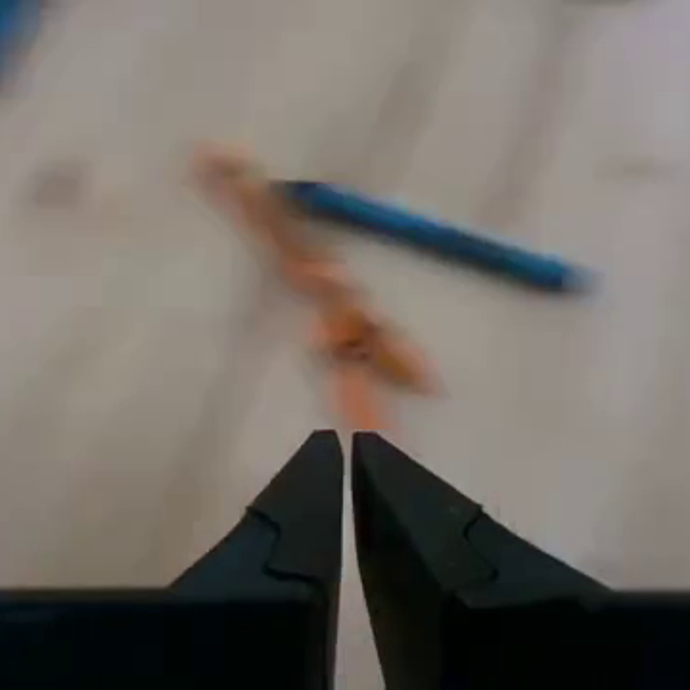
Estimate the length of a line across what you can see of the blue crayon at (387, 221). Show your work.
Real span ≈ 9.6 cm
Edge pixels: (278, 185), (585, 286)
Span in the image = √((585 − 278)² + (286 − 185)²) = 323 px
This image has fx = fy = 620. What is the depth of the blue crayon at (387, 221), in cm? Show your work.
Depth = focal length × real span ÷ span in the image = 620 × 9.6 ÷ 323 = 18.4 cm
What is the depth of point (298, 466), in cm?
9.0
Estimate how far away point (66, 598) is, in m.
0.035
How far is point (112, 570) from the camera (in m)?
0.145
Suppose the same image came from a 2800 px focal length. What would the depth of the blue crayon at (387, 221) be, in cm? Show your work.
Depth = focal length × real span ÷ span in the image = 2800 × 9.6 ÷ 323 = 83.2 cm
